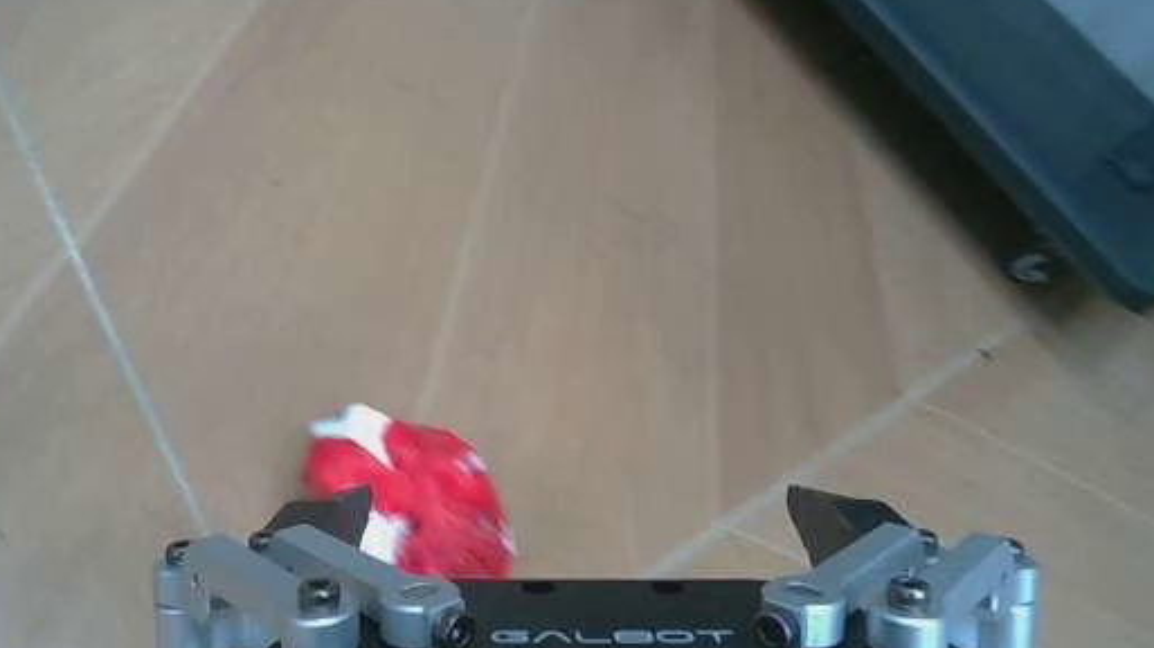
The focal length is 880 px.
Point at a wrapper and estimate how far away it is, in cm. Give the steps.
Pixel: (408, 480)
Opposite edges: (304, 463), (506, 525)
Apparent size = sqrt((506 - 304)^2 + (525 - 463)^2) = 211 px
True size ≈ 7.0 cm
Distance = focal length * true size / apparent size = 880 * 7.0 / 211 = 29.2 cm
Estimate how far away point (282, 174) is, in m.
0.387
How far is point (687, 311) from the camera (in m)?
0.468
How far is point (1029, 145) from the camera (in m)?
0.634
